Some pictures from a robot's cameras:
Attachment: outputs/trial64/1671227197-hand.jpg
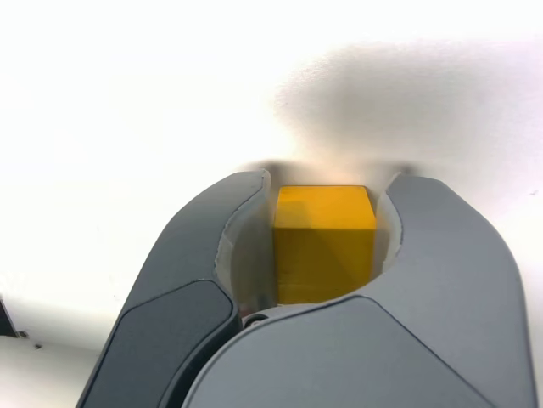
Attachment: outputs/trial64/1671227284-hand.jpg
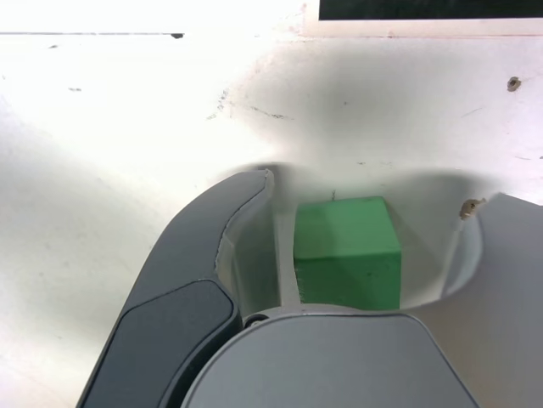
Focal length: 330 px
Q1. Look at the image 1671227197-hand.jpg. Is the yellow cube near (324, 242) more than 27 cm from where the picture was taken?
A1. no

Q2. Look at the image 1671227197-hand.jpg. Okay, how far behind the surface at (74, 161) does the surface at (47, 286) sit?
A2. 4.8 cm

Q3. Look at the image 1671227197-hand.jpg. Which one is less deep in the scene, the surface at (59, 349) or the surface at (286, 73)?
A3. the surface at (286, 73)

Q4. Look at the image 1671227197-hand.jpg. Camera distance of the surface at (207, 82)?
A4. 14.8 cm

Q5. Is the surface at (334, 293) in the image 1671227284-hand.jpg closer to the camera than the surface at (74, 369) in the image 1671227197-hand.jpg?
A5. yes

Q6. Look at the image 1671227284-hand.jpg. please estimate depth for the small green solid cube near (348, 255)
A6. 12.3 cm

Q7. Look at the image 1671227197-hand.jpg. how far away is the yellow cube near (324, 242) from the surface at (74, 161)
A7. 14.1 cm

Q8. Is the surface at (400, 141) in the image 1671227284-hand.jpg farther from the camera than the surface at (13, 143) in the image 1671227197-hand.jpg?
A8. no

